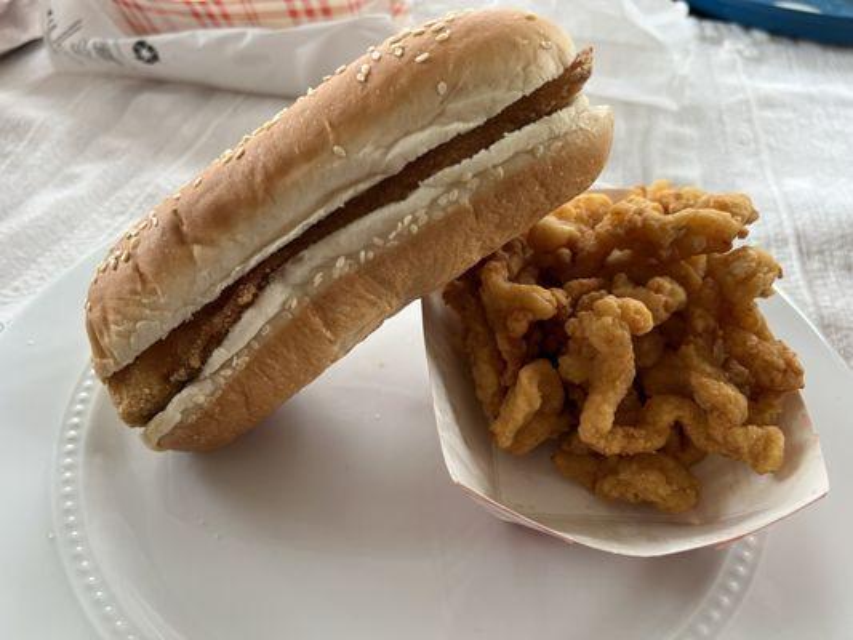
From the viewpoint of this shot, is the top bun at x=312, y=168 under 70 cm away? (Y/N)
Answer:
Y.
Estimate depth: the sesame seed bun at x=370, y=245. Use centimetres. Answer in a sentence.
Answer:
It's about 35.6 cm away.
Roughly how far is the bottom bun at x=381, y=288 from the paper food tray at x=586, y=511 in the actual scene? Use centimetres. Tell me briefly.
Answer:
About 8.6 cm.
